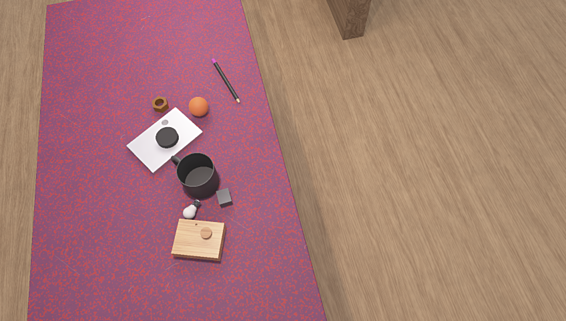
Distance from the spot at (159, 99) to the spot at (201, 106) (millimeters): 114
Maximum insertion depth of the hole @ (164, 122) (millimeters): 9
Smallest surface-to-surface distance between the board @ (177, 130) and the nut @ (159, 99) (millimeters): 16
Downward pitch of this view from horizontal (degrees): 63
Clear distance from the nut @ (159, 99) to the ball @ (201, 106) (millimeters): 54
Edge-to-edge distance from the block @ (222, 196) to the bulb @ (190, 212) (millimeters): 35
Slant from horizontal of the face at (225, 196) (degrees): 0
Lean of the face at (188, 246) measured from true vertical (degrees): 90
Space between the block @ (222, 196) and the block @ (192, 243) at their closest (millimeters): 37
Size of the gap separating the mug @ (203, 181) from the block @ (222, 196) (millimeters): 8
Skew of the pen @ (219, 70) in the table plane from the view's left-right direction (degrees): 61
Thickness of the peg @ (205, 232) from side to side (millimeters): 21
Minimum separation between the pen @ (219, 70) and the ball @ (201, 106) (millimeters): 63
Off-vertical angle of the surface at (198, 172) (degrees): 90
